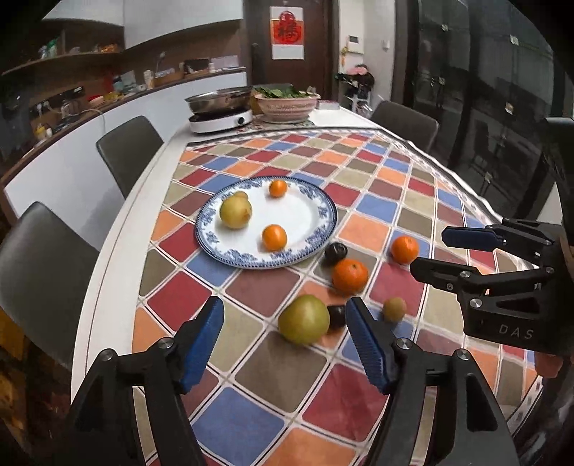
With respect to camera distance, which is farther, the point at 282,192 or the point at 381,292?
the point at 282,192

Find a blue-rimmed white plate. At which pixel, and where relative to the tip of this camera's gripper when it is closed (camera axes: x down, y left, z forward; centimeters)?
(301, 215), offset (-7.9, -2.7, 21.2)

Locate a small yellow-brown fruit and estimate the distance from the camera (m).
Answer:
[395,309], 0.205 m

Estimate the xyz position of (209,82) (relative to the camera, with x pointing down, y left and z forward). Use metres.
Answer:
(-1.330, 0.620, 1.386)

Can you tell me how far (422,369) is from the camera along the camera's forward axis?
0.184ft

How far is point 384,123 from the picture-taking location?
77.7cm

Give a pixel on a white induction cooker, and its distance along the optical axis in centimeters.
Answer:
[220,123], 65.1 centimeters

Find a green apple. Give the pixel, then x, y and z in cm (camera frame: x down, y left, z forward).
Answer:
(304, 319), at (6.5, -1.7, 18.0)

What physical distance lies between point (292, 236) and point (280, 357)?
0.166m

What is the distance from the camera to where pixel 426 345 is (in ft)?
0.621

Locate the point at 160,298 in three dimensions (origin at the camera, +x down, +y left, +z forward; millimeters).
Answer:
(70, 158, 243)

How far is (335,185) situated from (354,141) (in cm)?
29.9

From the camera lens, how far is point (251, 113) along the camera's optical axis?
2.386 ft

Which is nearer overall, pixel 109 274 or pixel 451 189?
pixel 109 274

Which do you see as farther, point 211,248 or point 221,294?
point 211,248

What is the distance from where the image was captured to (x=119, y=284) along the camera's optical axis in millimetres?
257

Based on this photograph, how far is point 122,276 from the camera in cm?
26.7

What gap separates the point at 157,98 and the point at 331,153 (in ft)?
5.686

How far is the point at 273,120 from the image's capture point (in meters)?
0.726

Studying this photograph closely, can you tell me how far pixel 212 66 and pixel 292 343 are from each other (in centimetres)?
220.0

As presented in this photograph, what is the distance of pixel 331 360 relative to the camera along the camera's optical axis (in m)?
0.192

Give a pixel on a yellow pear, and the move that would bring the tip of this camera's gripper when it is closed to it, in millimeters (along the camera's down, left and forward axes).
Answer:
[236, 212], offset (-77, 67, 167)
